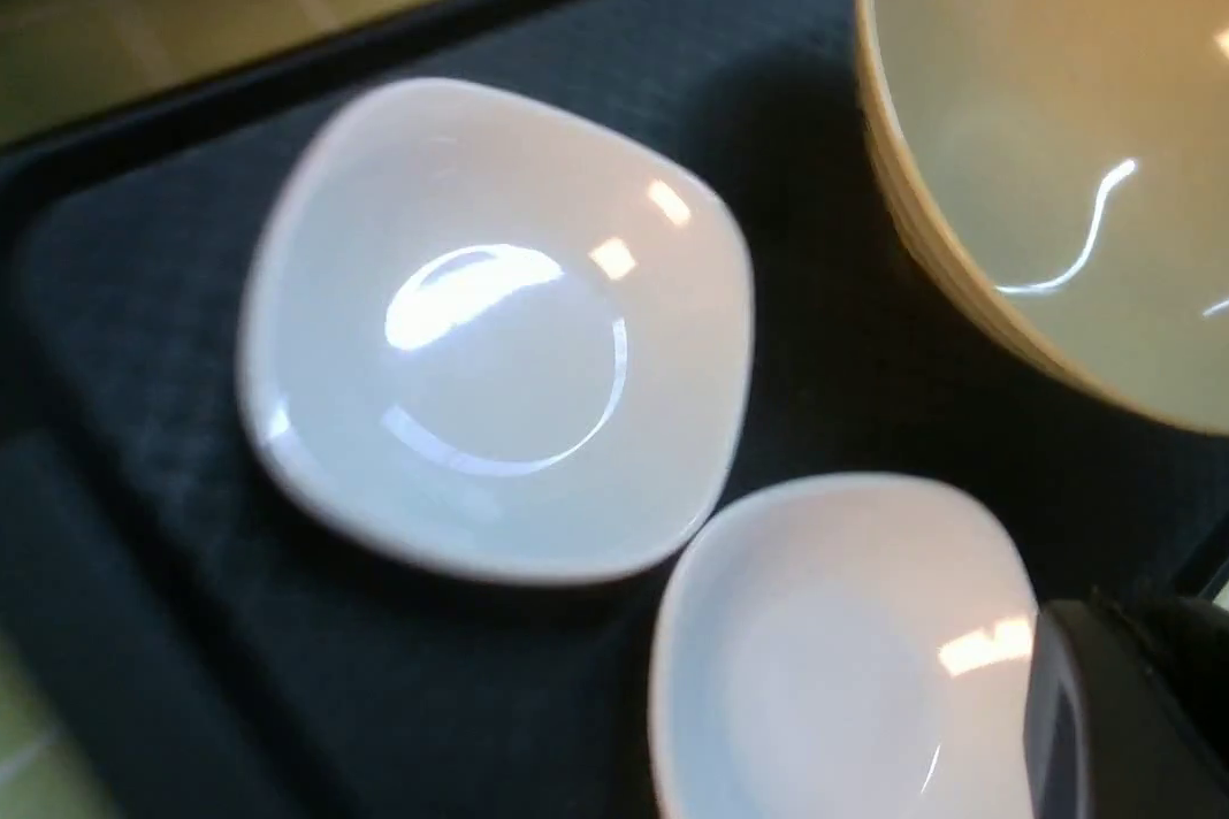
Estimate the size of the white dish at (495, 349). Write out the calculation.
Actual size: about 12.8 cm
Opposite edges: (252, 272), (743, 403)
Size in the image = sqrt((743 - 252)^2 + (403 - 272)^2) = 508 px
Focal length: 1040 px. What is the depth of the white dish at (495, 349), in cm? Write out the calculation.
Depth = focal length * actual size / size in the image = 1040 * 12.8 / 508 = 26.2 cm
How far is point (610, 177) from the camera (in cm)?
30.6
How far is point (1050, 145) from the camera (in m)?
0.420
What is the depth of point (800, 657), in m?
0.302
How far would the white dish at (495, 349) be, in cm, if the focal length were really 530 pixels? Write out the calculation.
Depth = focal length * actual size / size in the image = 530 * 12.8 / 508 = 13.4 cm
